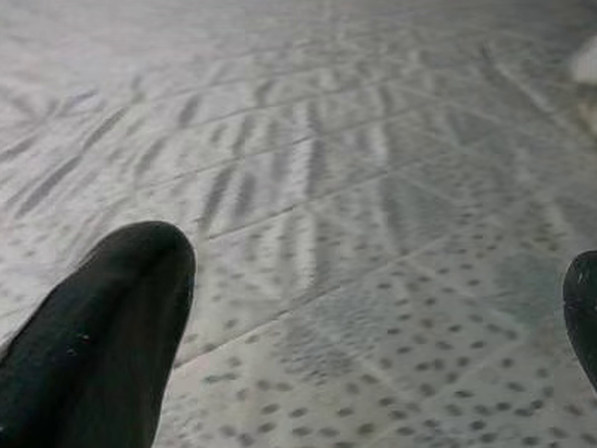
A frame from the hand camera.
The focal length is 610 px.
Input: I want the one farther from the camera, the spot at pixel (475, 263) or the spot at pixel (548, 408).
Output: the spot at pixel (475, 263)
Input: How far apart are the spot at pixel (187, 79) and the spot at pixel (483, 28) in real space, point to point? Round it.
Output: 0.54 m
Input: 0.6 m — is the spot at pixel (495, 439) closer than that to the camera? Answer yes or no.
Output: yes
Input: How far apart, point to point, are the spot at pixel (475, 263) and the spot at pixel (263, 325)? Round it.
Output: 0.16 m
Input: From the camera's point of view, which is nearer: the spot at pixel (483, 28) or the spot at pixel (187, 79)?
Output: the spot at pixel (187, 79)
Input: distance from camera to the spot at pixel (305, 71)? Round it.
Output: 0.79 m
